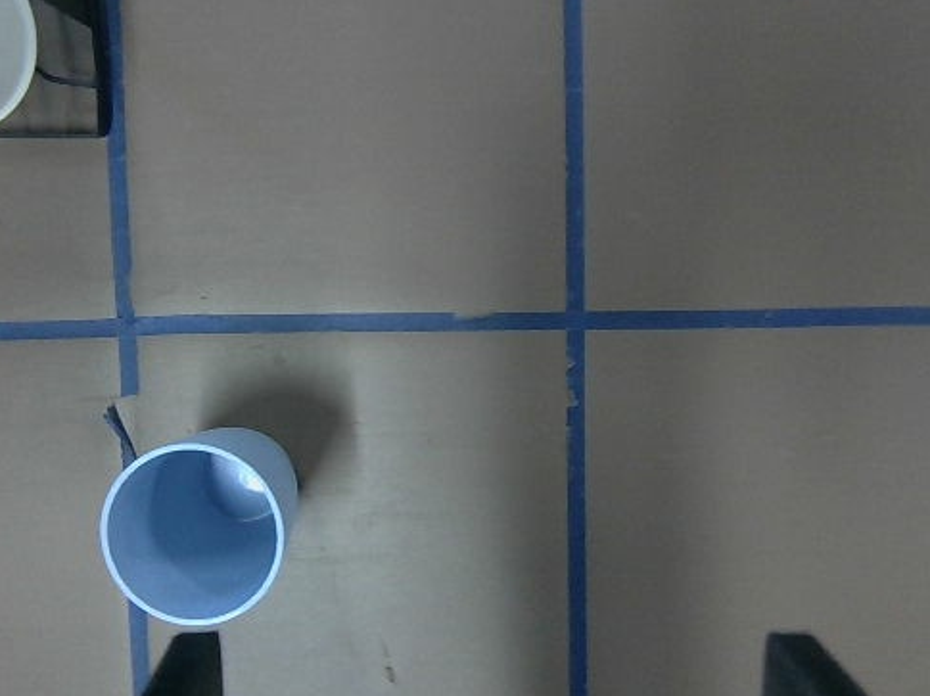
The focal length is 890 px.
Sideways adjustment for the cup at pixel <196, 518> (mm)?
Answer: Left 124 millimetres.
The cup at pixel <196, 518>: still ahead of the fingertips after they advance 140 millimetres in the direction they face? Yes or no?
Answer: Yes.
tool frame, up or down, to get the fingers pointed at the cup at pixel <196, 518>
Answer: Down.
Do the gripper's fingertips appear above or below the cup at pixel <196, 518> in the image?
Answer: Below.
